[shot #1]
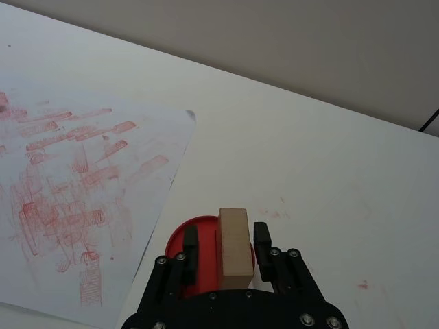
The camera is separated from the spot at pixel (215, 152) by 25 cm.
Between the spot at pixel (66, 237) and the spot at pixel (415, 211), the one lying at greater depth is the spot at pixel (415, 211).
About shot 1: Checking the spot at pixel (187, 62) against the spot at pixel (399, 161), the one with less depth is the spot at pixel (399, 161).
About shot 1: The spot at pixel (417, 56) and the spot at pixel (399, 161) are 11 cm apart.
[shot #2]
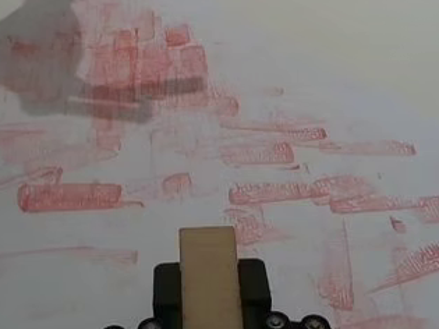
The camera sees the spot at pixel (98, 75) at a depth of 24 cm.
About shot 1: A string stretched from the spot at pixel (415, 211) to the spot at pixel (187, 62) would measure 29 cm.
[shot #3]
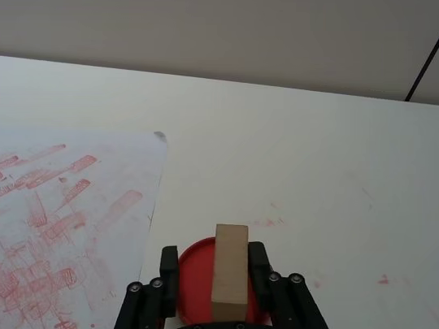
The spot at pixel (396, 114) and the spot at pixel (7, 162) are 35 cm apart.
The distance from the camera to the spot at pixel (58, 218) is 22 cm.
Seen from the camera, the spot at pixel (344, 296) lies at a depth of 21 cm.
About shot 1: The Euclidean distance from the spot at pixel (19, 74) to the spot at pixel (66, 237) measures 19 cm.
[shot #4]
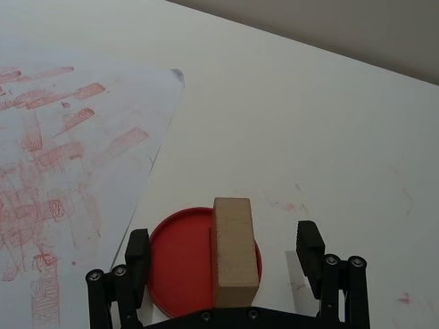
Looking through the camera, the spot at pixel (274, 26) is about 33 cm away.
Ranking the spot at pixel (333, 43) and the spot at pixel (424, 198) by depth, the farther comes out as the spot at pixel (333, 43).
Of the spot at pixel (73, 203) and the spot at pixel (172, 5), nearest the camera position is the spot at pixel (73, 203).
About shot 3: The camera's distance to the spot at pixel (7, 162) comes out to 24 cm.
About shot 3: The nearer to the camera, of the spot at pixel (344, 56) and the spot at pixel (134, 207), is the spot at pixel (134, 207).
